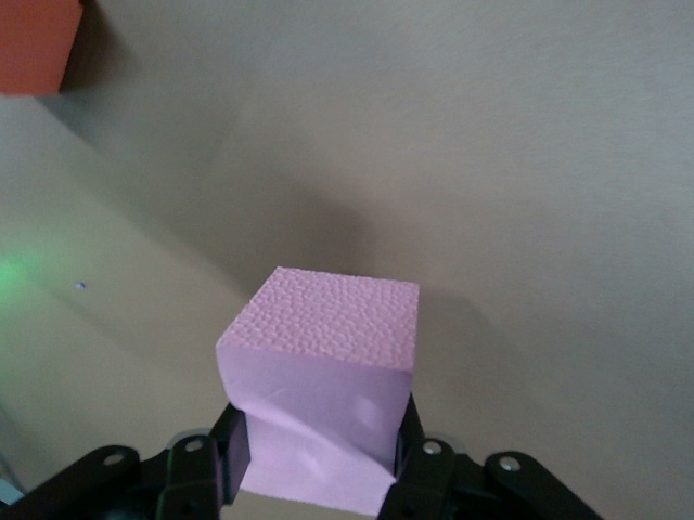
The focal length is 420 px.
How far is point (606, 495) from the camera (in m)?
0.24
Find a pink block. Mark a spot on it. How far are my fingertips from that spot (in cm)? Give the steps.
Where the fingertips would meet: pixel (324, 423), depth ~ 16.4 cm
Pink block: pixel (317, 354), depth ~ 12.1 cm
Ahead = object depth - fingertip depth = 12.1 - 16.4 = -4.3 cm
Right of the fingertips ~ 0.1 cm
Down from the fingertips ~ -3.6 cm
Distance = sqrt(ahead**2 + right**2 + down**2) = sqrt((-4.3)**2 + 0.1**2 + (-3.6)**2) = 5.6 cm
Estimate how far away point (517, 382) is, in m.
0.23
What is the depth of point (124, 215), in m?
0.26
